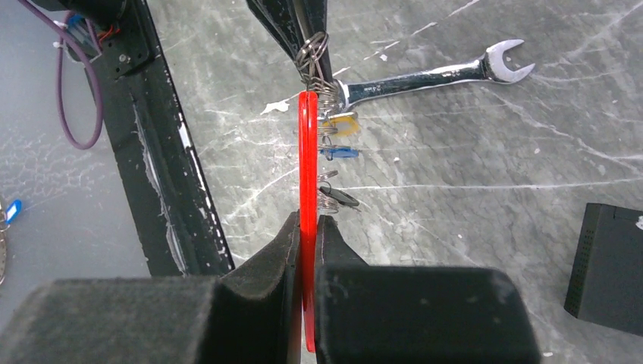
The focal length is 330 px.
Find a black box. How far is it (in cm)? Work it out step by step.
Location: (603, 301)
Opposite edges: (602, 324), (628, 210)
Apparent span = √((628 - 602)² + (324 - 210)²) = 117 px
Actual span ≈ 9.7 cm
Distance from the camera = focal length · actual span / apparent span = 330 · 9.7 / 117 = 27.4 cm
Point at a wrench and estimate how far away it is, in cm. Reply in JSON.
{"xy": [487, 68], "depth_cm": 31.8}
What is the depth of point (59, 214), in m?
0.476
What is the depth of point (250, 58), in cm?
40.0
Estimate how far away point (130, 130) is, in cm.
44.2
